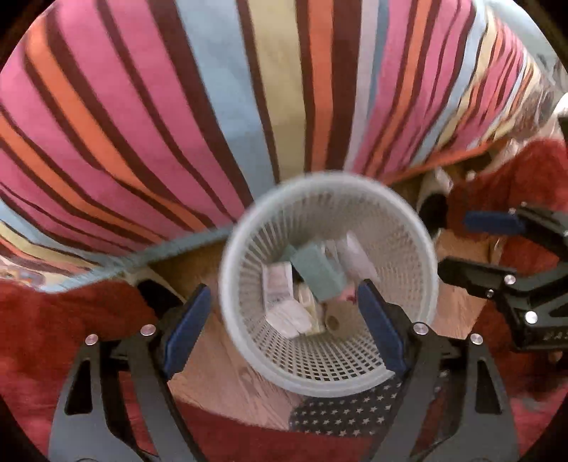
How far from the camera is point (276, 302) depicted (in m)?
0.308

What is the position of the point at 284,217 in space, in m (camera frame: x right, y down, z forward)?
(0.001, -0.018, 0.277)

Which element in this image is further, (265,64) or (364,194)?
(364,194)

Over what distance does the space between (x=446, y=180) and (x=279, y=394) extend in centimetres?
63.9

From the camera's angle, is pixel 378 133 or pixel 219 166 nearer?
pixel 219 166

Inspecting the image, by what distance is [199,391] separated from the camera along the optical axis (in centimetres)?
36.6

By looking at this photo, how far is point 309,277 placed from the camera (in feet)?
1.034

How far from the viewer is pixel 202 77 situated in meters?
0.106

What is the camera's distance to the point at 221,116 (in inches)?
5.44

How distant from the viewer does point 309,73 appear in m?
0.128

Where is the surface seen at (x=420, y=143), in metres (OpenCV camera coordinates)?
(0.200, -0.129, 0.256)

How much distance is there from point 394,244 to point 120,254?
0.393 meters

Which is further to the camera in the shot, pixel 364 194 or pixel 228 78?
pixel 364 194

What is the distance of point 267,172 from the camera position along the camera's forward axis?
0.723ft

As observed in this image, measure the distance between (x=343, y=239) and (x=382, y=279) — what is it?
9.0 centimetres

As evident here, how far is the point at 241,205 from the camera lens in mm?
263

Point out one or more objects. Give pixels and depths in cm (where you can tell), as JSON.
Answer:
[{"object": "dark star-patterned cloth", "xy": [348, 408], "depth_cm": 19.8}, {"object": "shaggy red rug", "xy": [53, 337]}, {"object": "wooden floor", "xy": [219, 373], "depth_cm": 38.3}, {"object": "cardboard roll", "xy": [334, 319], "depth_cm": 32.7}, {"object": "striped bed cover", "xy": [178, 124], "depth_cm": 12.9}, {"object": "white lattice waste basket", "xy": [319, 177], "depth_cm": 24.3}]

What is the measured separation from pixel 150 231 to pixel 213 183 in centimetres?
11.2
